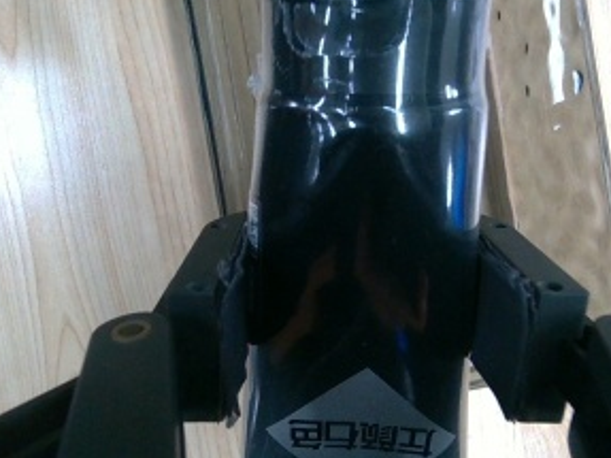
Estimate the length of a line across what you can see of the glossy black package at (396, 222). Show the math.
Actual size ≈ 4.1 cm
Endpoints: (250, 214), (475, 227)
Apparent size = sqrt((475 - 250)^2 + (227 - 214)^2) = 225 px
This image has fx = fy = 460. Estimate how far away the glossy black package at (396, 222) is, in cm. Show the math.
Distance = focal length * actual size / apparent size = 460 * 4.1 / 225 = 8.4 cm
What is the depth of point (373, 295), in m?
0.080
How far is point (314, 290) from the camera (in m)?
0.081
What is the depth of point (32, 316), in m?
0.241
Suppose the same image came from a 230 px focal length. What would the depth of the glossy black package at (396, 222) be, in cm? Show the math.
Distance = focal length * actual size / apparent size = 230 * 4.1 / 225 = 4.2 cm
